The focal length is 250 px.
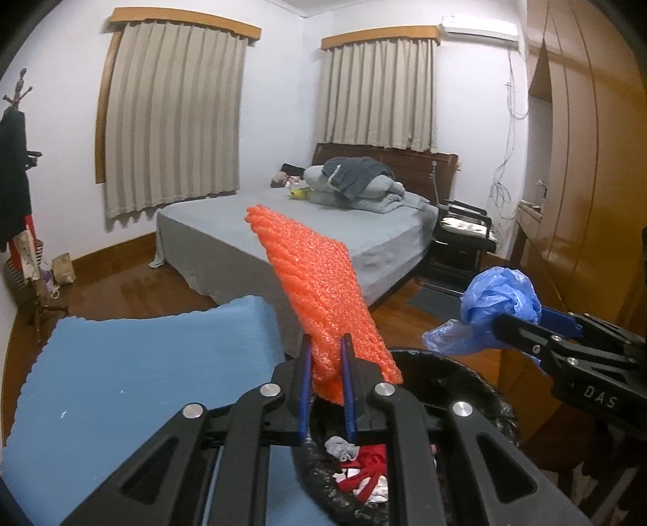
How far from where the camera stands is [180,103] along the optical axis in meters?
1.831

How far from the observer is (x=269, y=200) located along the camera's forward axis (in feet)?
6.740

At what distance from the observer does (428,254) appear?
216.4cm

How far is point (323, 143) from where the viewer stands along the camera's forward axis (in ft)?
9.646

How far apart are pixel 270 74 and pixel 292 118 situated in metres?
0.738

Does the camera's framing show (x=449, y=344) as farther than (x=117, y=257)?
No

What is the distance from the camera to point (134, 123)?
154.4 centimetres

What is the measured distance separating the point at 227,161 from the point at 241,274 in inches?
78.55

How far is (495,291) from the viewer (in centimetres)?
15.0

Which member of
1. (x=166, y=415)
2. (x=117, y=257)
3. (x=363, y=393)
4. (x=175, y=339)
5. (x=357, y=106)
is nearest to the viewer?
(x=363, y=393)

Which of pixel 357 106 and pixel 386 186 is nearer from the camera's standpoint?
pixel 386 186

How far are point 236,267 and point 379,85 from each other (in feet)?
8.265

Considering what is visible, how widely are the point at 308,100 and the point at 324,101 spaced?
1.154 feet

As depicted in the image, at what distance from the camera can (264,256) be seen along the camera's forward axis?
3.300 feet

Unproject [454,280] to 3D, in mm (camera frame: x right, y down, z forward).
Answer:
(1041, 131, 1812)

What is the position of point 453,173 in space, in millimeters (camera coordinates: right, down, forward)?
(1278, -900, 2153)

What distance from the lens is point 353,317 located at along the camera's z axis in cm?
14.9

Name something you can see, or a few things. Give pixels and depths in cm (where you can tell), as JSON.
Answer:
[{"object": "orange foam net sleeve", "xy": [322, 292]}, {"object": "black-lined trash bin", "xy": [487, 390], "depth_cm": 33.2}]
